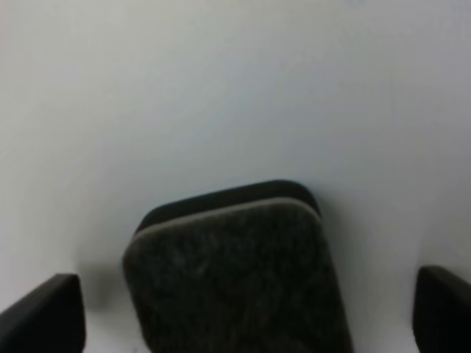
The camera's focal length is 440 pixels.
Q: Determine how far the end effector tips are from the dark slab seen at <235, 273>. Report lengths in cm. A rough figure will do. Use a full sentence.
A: The gap between the jaw tips and the dark slab seen at <235, 273> is about 2 cm.
